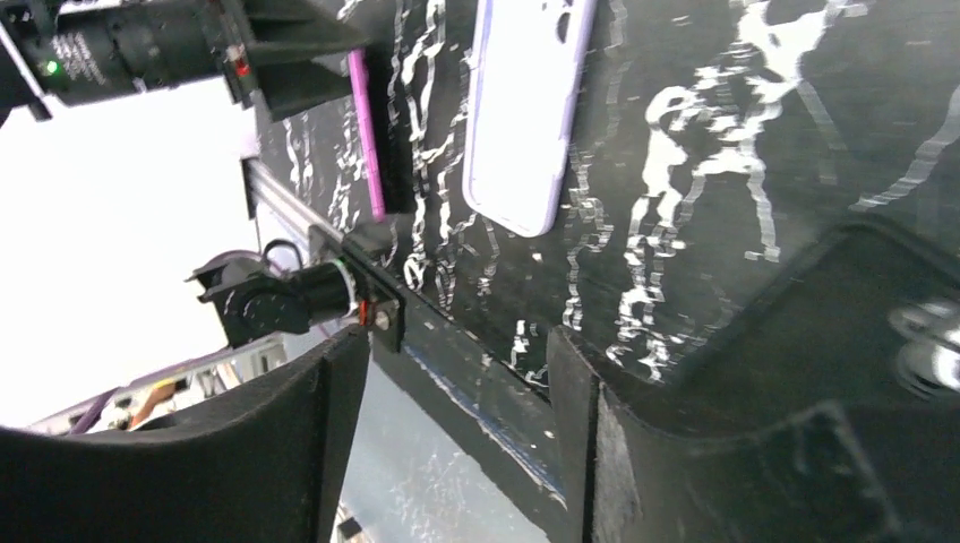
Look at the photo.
<question>The gripper should line up with the purple-edged phone at (x=358, y=68); which way should it move sideways?
a: right b: left</question>
<answer>b</answer>
<question>Getting the phone case at (x=531, y=34) to the purple-edged phone at (x=358, y=68) means moving it which way on screen, right or left?
a: right b: left</question>
<answer>b</answer>
